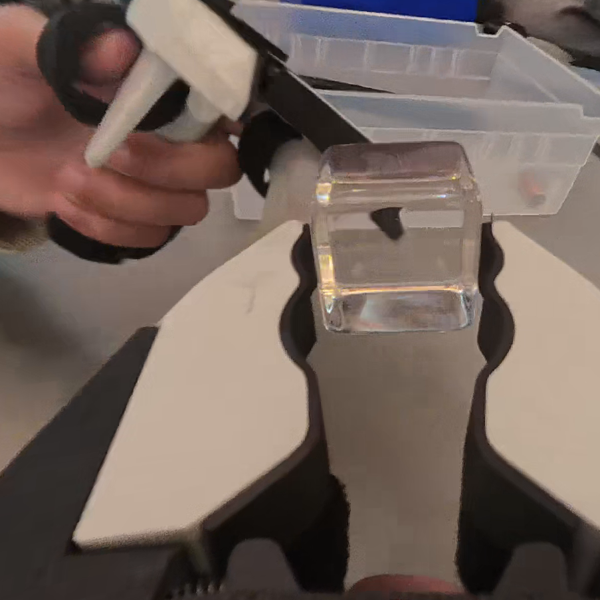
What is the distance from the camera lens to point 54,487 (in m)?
0.07

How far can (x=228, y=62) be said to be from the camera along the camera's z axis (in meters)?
0.14

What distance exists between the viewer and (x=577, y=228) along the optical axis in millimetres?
408

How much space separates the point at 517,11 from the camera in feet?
3.61

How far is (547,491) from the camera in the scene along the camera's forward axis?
6.3cm

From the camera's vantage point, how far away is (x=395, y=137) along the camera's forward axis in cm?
35.6

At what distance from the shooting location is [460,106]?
0.34 m
